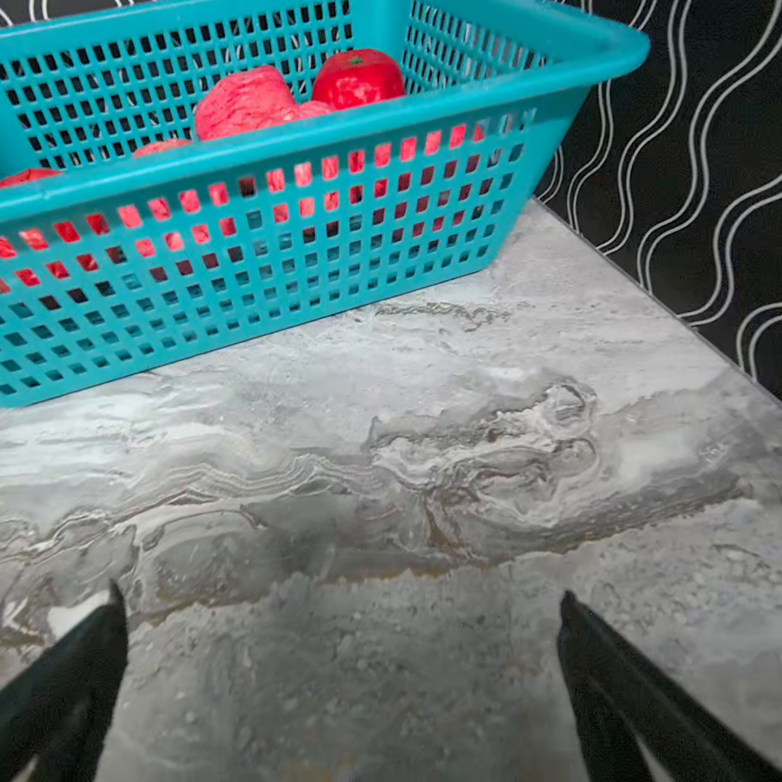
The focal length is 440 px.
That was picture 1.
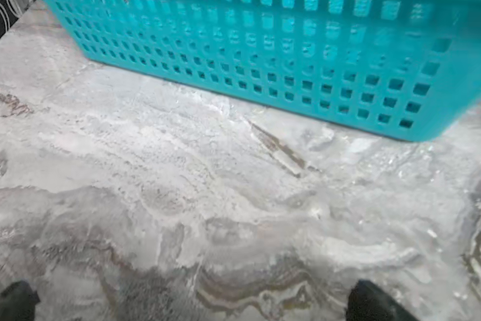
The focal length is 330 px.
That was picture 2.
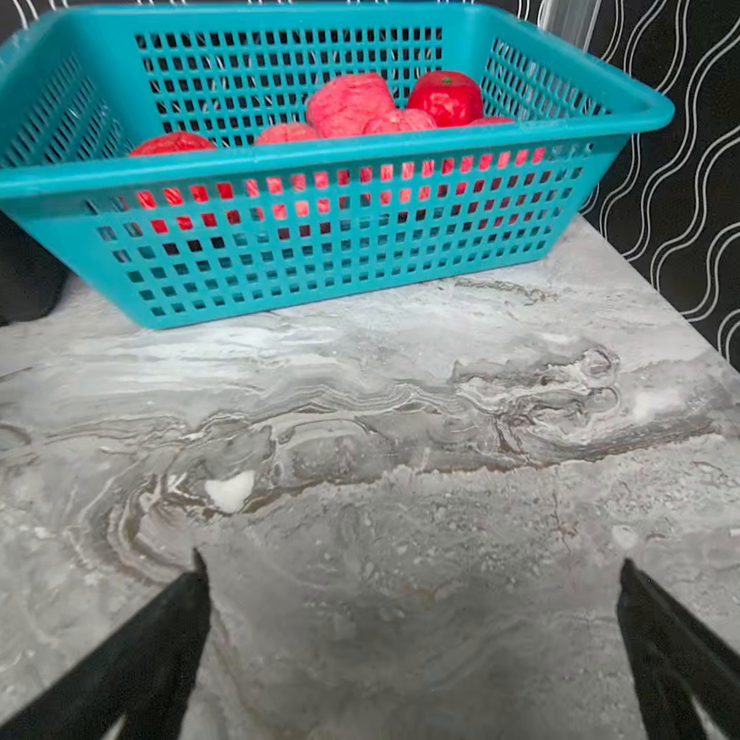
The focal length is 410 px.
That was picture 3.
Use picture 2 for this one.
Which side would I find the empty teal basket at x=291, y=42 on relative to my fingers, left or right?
Right for the empty teal basket at x=291, y=42.
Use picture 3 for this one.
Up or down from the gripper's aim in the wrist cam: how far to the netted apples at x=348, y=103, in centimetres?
The netted apples at x=348, y=103 is 11.2 cm up.
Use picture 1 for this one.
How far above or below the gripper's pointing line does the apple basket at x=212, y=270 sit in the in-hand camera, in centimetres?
4.3 cm up in the wrist view.
